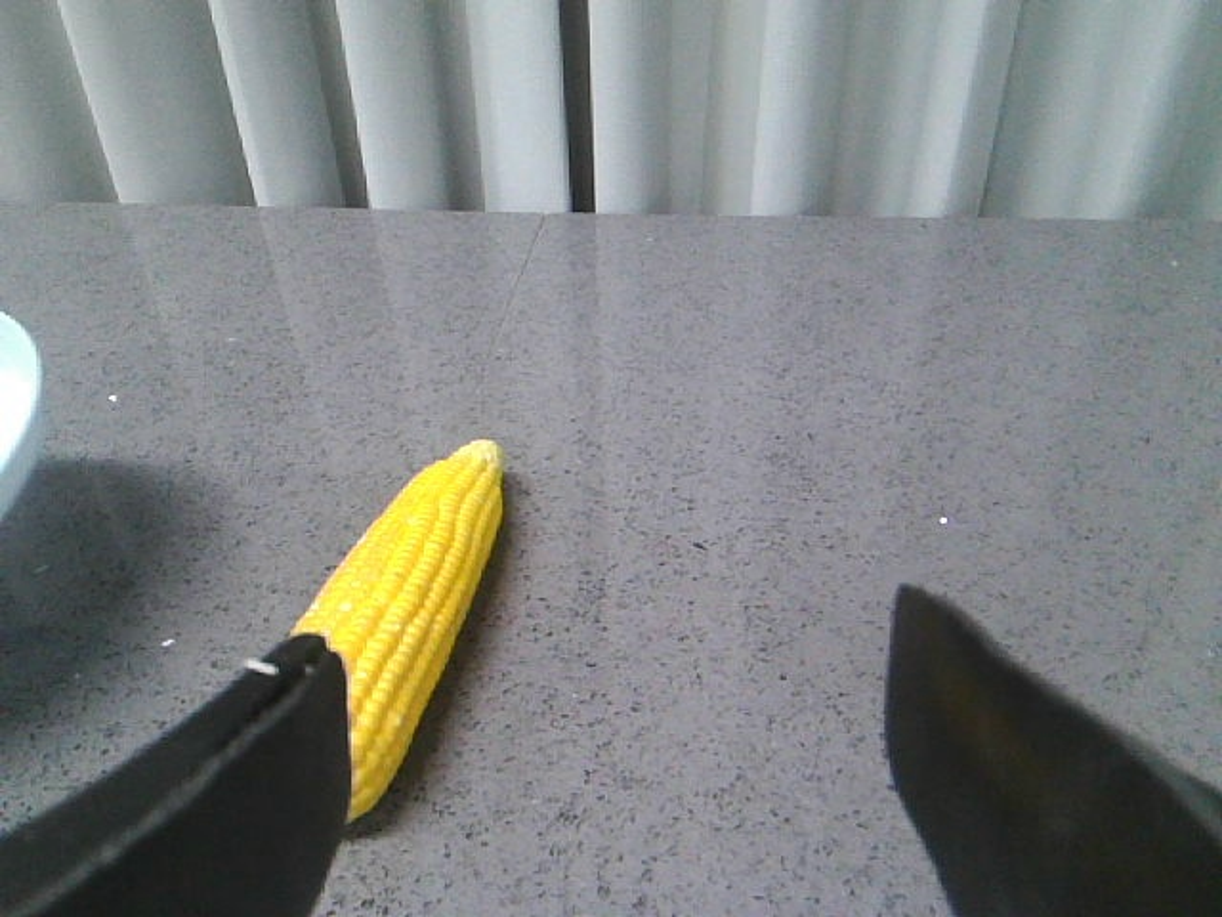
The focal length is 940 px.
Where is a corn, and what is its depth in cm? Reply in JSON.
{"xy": [392, 606], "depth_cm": 31.3}
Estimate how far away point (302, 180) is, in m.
0.722
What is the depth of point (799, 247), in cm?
63.1
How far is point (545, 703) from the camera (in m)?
0.333
